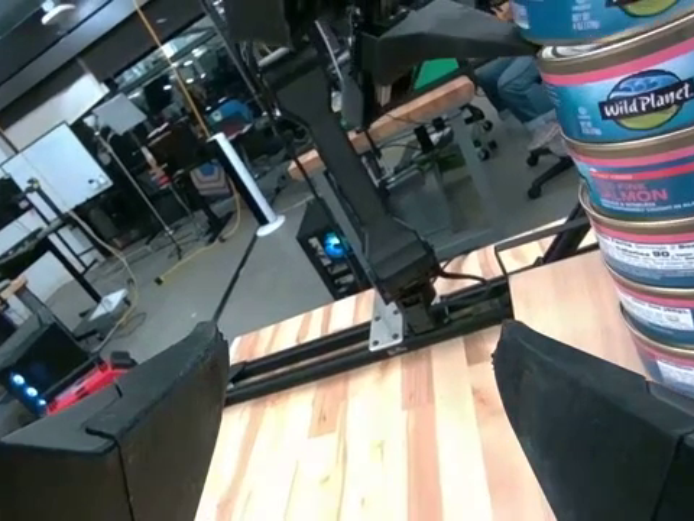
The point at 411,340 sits 25.6 inches from the camera.
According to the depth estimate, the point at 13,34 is 181.4 inches from the camera.
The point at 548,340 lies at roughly 3.7 inches from the camera.
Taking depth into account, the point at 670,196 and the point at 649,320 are 3.3 inches apart.
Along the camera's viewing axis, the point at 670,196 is 8.2 inches out.
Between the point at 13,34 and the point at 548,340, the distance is 243.2 inches.
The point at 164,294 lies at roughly 163.8 inches from the camera.
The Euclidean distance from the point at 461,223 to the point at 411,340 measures 74.5 inches.
